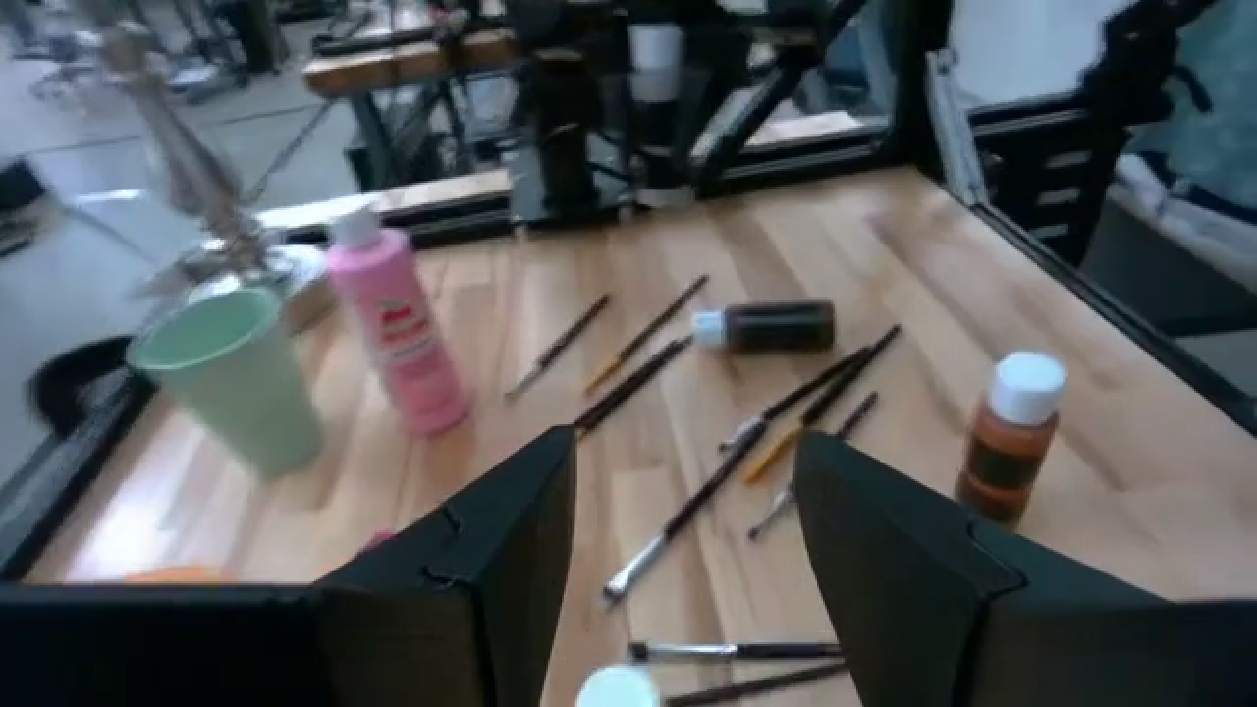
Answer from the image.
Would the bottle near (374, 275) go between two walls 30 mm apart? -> No
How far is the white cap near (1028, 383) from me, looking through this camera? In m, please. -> 0.274 m
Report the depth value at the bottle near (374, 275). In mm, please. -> 366 mm
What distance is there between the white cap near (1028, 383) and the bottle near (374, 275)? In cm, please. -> 33.9 cm
